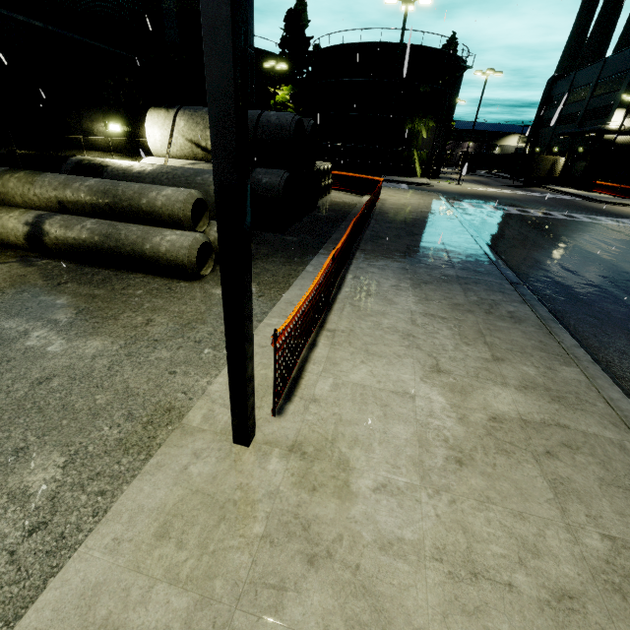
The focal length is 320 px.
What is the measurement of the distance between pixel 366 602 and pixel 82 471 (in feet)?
8.94

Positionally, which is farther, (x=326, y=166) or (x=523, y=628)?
(x=326, y=166)

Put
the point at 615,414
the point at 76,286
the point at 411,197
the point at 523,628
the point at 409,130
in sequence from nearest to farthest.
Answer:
1. the point at 523,628
2. the point at 615,414
3. the point at 76,286
4. the point at 411,197
5. the point at 409,130

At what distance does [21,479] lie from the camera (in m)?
2.86

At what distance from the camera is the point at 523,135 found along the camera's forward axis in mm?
76375

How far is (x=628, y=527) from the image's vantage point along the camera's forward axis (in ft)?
8.98

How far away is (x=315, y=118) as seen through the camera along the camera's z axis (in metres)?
38.9

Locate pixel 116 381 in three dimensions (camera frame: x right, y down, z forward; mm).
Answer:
(-2553, 855, 4055)

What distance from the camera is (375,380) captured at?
422cm

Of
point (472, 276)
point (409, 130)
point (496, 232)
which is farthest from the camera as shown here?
point (409, 130)

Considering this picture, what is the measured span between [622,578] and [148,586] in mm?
3485

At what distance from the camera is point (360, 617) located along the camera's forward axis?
2082 mm

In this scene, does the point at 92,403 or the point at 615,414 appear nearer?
the point at 92,403

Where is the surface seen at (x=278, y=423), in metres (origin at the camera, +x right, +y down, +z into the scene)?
(-0.40, 1.19, 3.46)

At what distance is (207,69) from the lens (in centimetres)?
174

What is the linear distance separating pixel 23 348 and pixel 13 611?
3549 millimetres

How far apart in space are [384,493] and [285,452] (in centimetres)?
99

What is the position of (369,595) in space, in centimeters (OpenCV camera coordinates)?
(38, 195, 219)

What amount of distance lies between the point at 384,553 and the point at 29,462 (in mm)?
3348

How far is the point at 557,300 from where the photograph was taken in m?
7.84

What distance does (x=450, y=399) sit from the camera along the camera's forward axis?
400cm

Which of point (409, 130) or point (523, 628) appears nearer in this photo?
point (523, 628)

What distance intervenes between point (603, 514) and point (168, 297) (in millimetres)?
6764
